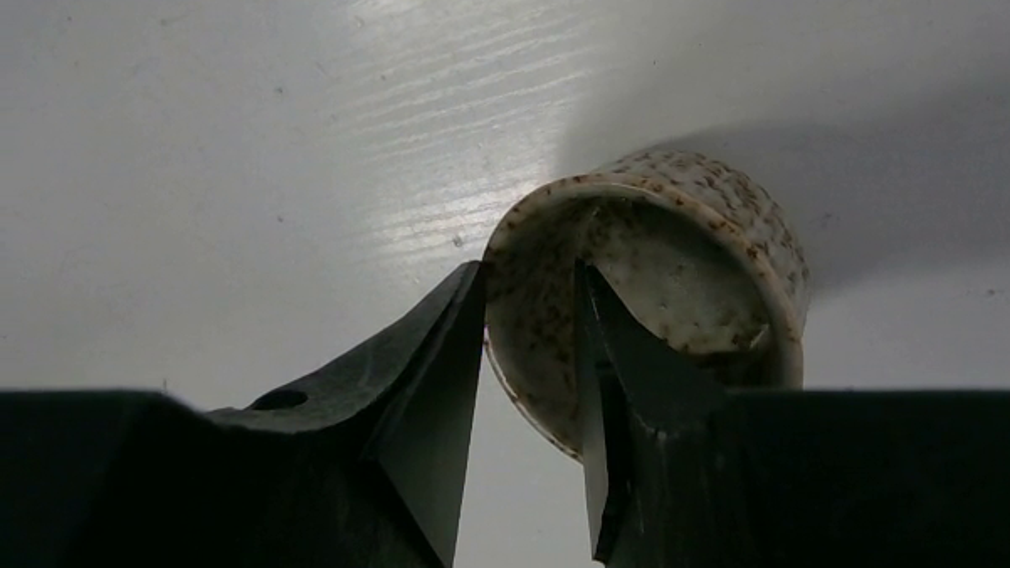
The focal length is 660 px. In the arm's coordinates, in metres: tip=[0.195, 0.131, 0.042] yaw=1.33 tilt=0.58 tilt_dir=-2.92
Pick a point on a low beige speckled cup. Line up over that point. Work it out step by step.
Low beige speckled cup: at (733, 308)
Going straight down, the gripper lands at: (534, 271)
Error right in the image ≈ 0.046 m
Error up in the image ≈ -0.015 m
Image right, in the arm's axes = (cos(yaw), sin(yaw)) = (cos(1.33), sin(1.33)) = (0.238, 0.971)
Image up, in the arm's axes = (-sin(yaw), cos(yaw)) = (-0.971, 0.238)
Move = error right · image right + error up · image up = 0.046 · (0.238, 0.971) + (-0.015) · (-0.971, 0.238) = (0.026, 0.041) m
New position = tip + move = (0.195, 0.131) + (0.026, 0.041) = (0.221, 0.172) m
Length of the move = √(0.026² + 0.041²) = 0.049 m
Already lined up (within 0.02 m)? 0.049 ≥ 0.02, so no
